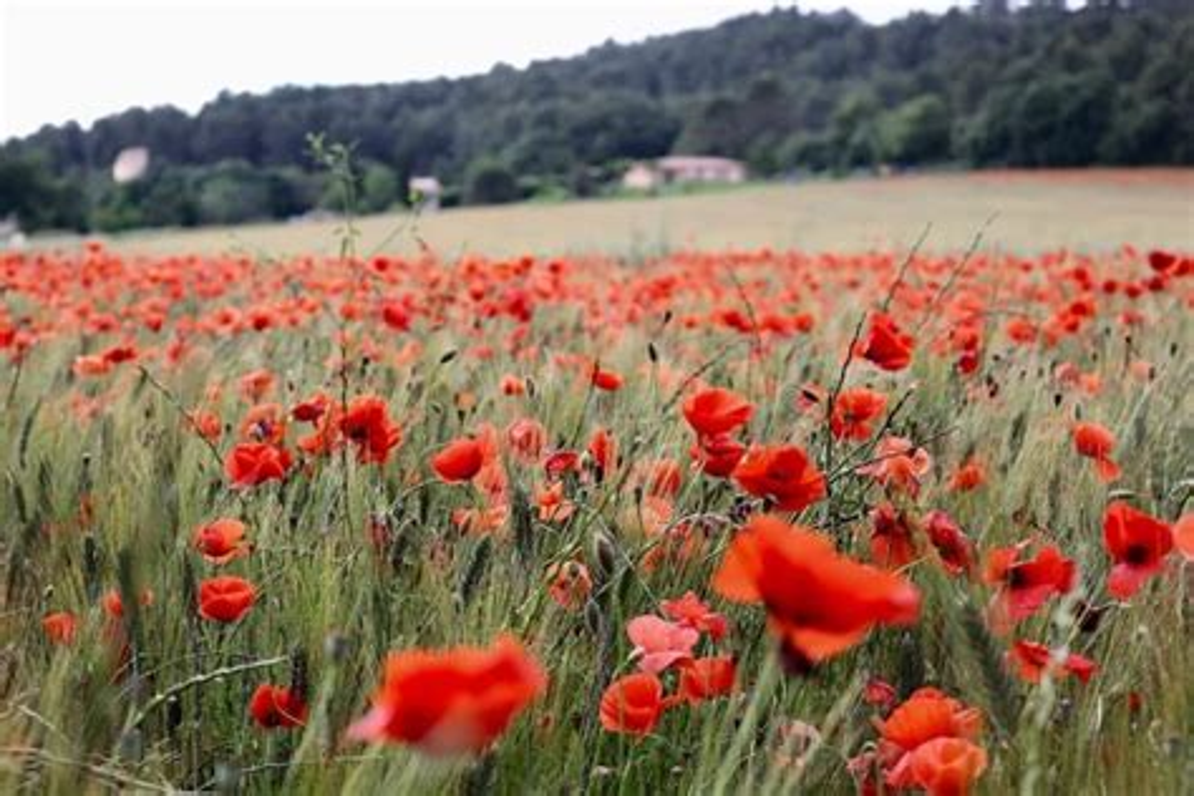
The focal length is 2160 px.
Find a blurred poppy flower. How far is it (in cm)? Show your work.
Location: (452, 699)
Endpoints: (348, 729), (545, 673)
Span in pixels = √((545 - 348)² + (729 - 673)²) = 205 px
Real span ≈ 7.3 cm
Distance from the camera = focal length × real span / span in pixels = 2160 × 7.3 / 205 = 76.9 cm
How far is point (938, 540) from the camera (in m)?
1.21
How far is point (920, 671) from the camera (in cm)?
123.3
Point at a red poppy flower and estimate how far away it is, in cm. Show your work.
Location: (812, 588)
Endpoints: (726, 555), (910, 623)
Span in pixels = √((910 - 726)² + (623 - 555)²) = 196 px
Real span ≈ 7.5 cm
Distance from the camera = focal length × real span / span in pixels = 2160 × 7.5 / 196 = 82.7 cm
